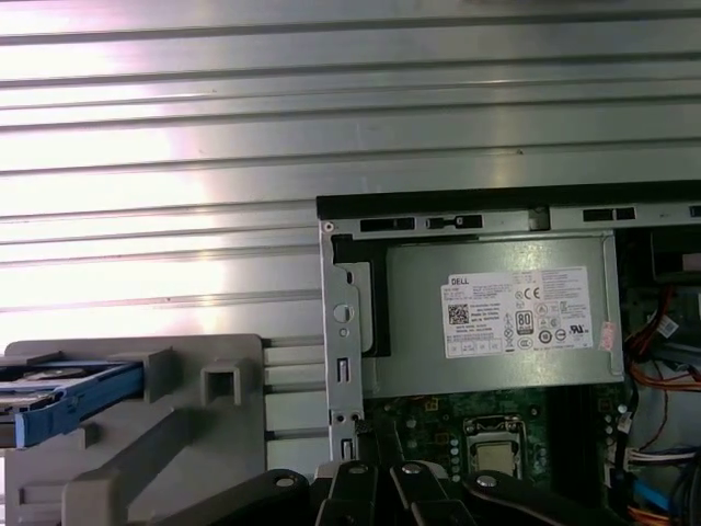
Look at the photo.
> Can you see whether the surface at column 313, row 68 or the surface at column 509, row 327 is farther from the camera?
The surface at column 313, row 68
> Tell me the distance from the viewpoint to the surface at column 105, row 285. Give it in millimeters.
373 millimeters
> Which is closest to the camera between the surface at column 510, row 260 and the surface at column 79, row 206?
The surface at column 510, row 260
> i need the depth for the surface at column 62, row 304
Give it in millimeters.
372 millimeters
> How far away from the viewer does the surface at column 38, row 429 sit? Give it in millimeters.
214 millimeters
